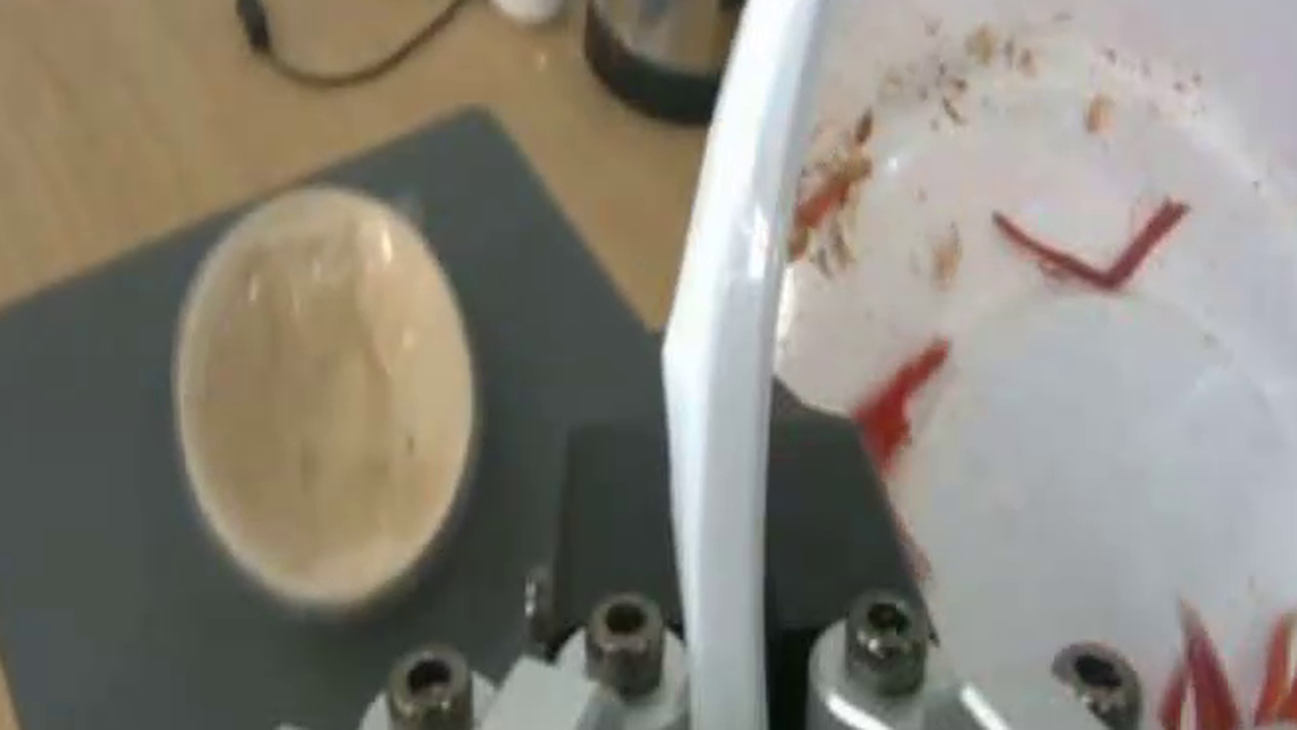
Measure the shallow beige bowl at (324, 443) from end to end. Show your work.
Physical size ≈ 21.3 cm
Edge pixels: (324, 188), (324, 608)
Size in pixels = 608 - 188 = 420 px
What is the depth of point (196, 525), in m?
0.528
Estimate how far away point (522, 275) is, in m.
0.663
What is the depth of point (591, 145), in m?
0.749
